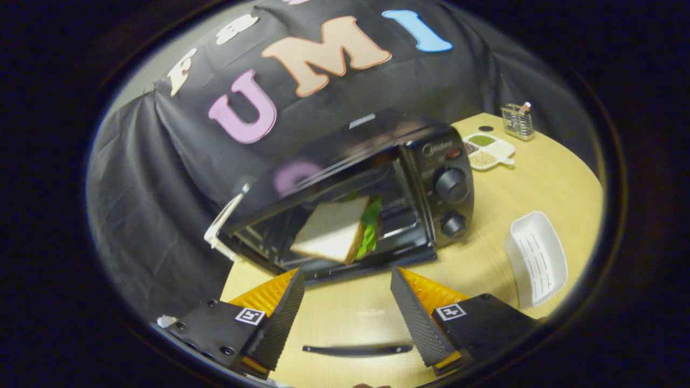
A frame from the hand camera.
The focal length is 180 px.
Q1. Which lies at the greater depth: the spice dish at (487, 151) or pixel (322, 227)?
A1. It's the spice dish at (487, 151).

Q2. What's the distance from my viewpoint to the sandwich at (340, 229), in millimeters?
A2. About 213 mm.

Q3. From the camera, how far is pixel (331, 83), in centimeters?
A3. Close to 48 cm.

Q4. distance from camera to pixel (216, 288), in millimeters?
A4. Roughly 514 mm.

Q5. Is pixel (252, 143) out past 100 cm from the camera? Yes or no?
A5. no

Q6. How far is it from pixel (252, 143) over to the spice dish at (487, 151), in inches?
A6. Around 33 in, point to point.

